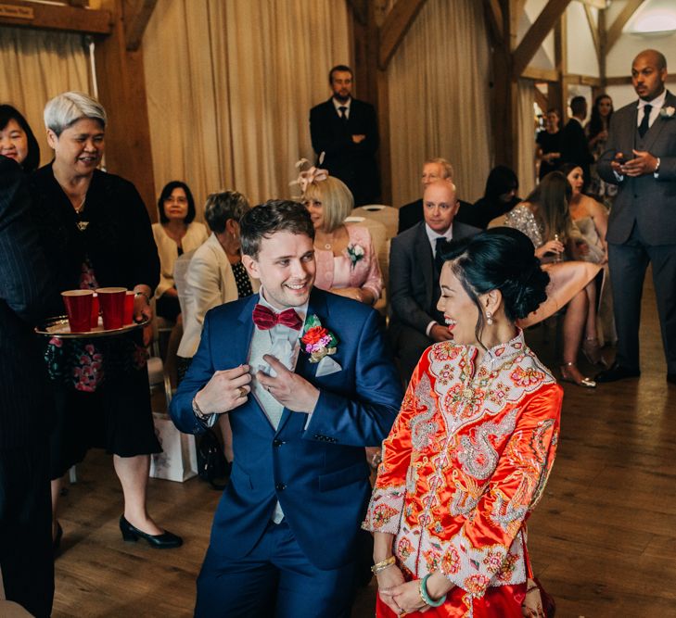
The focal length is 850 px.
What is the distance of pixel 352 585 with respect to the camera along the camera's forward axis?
2088 mm

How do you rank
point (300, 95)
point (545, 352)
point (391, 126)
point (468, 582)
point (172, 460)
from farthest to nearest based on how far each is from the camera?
1. point (391, 126)
2. point (300, 95)
3. point (545, 352)
4. point (172, 460)
5. point (468, 582)

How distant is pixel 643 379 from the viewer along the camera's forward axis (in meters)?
5.12

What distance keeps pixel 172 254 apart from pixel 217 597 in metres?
3.89

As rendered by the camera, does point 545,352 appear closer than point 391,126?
Yes

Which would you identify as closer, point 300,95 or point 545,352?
point 545,352

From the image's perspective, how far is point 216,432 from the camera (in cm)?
395

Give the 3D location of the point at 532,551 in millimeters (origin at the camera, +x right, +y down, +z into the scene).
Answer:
(697, 869, 3025)

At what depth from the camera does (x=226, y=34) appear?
7016mm

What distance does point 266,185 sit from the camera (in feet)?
24.4

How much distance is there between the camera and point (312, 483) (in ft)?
6.64

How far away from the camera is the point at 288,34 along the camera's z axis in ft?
24.8

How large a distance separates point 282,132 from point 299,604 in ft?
19.8

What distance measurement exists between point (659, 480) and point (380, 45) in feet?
19.1

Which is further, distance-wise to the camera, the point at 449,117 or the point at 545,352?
the point at 449,117

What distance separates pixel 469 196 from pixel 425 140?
118cm

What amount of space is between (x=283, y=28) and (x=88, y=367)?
533cm

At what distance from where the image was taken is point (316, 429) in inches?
75.9

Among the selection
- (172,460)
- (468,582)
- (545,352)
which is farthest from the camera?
(545,352)

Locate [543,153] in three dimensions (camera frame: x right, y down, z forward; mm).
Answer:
(2467, -1867, 10133)

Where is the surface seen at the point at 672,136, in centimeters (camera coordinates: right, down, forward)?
(187, -96, 471)

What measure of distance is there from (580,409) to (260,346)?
2983 mm

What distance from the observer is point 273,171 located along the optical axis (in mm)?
7473
